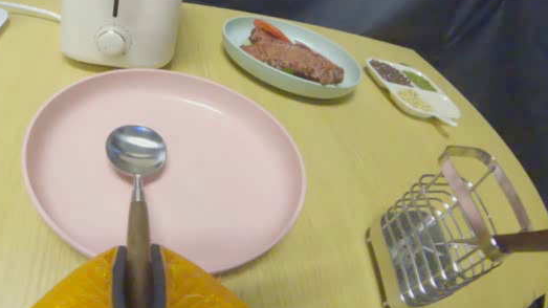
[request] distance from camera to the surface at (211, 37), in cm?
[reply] 48 cm
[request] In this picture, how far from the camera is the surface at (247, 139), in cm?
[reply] 30 cm
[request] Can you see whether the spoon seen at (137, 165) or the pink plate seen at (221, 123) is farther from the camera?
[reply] the pink plate
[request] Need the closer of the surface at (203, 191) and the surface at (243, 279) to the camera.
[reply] the surface at (243, 279)
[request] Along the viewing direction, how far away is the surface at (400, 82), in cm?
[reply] 56 cm
